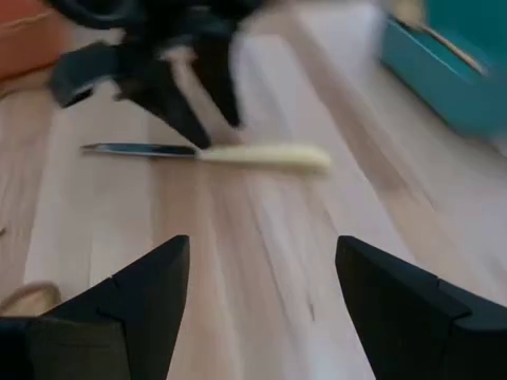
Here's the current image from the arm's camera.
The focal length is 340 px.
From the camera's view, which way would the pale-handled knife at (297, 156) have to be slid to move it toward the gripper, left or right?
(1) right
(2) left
2

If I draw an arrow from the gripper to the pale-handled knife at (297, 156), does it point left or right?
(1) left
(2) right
2

